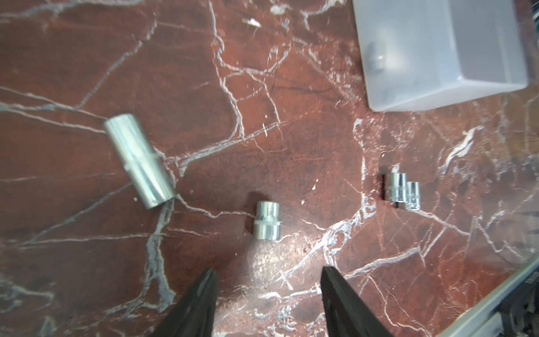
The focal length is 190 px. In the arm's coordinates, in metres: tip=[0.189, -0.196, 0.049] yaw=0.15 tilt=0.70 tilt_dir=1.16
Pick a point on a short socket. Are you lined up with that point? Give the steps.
Short socket: at (266, 220)
Where the gripper would land if lowered straight down: (246, 251)
Gap right in the picture: about 0.009 m
Gap up in the picture: about 0.021 m
Picture right, in the arm's axes = (cos(yaw), sin(yaw)) = (cos(0.15), sin(0.15)) = (0.989, 0.149)
Picture up, in the arm's axes = (-sin(yaw), cos(yaw)) = (-0.149, 0.989)
Move = gap right * picture right + gap up * picture up = 0.009 * (0.989, 0.149) + 0.021 * (-0.149, 0.989) = (0.006, 0.022) m
Target = tip + move = (0.189, -0.196) + (0.006, 0.022) = (0.195, -0.174) m
Distance to move = sqrt(0.006^2 + 0.022^2) = 0.023 m
Lined up (within 0.02 m)? 0.023 >= 0.02, so no
